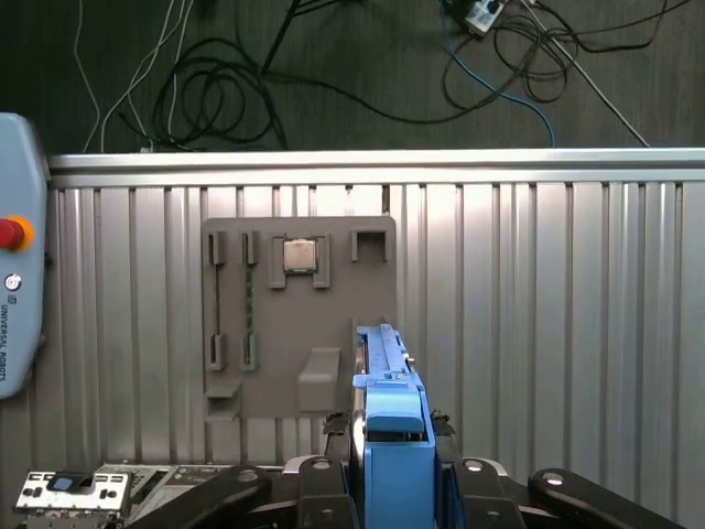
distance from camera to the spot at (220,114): 130.1 cm.
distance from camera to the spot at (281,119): 129.7 cm.
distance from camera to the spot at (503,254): 47.3 cm.
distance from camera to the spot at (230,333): 46.9 cm.
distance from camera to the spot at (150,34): 130.1 cm.
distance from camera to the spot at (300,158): 47.1 cm.
